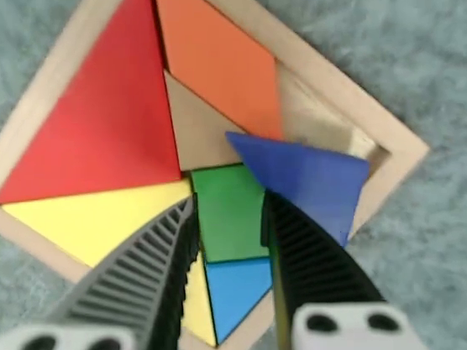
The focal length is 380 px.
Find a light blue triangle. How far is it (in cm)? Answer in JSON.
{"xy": [239, 284], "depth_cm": 13.7}
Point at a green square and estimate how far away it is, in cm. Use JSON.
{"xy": [230, 194], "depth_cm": 12.6}
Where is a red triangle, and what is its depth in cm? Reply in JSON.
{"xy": [105, 138], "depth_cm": 12.2}
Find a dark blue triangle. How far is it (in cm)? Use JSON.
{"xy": [322, 180], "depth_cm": 12.1}
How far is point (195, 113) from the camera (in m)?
0.12
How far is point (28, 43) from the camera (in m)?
0.12
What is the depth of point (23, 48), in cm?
11.6
